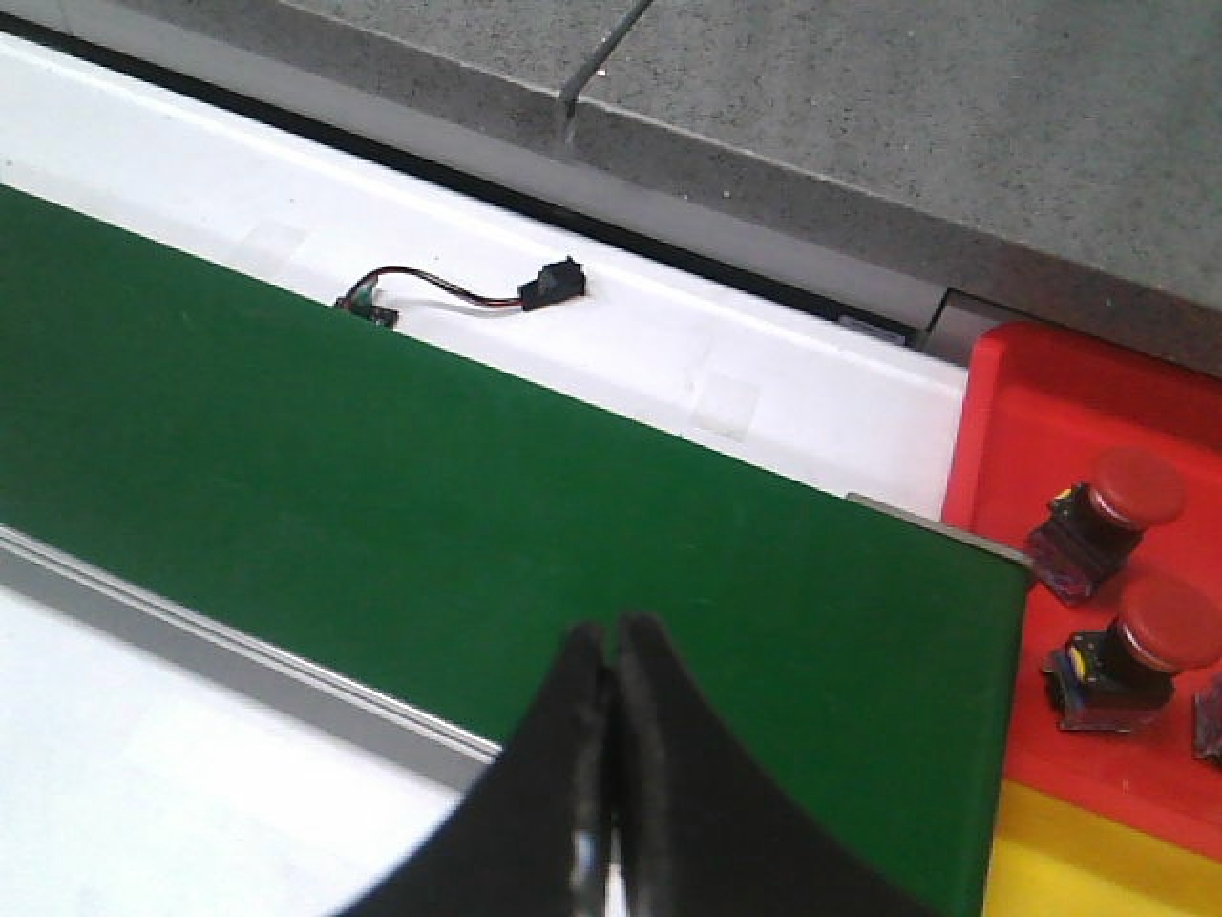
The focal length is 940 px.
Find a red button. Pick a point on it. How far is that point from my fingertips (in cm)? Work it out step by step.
Where the fingertips would meet: pixel (628, 694), depth ~ 11.7 cm
Red button: pixel (1169, 621), depth ~ 35.3 cm
Ahead = object depth - fingertip depth = 35.3 - 11.7 = 23.6 cm
Right of the fingertips ~ 20.7 cm
Down from the fingertips ~ 3.7 cm
Total distance = sqrt(ahead**2 + right**2 + down**2) = sqrt(23.6**2 + 20.7**2 + 3.7**2) = 31.6 cm
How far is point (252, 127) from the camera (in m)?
0.606
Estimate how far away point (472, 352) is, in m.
0.508
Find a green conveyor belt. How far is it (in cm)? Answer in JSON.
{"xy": [358, 495], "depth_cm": 36.7}
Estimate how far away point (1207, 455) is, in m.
0.505
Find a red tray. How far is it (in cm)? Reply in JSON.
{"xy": [1054, 396], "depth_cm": 51.4}
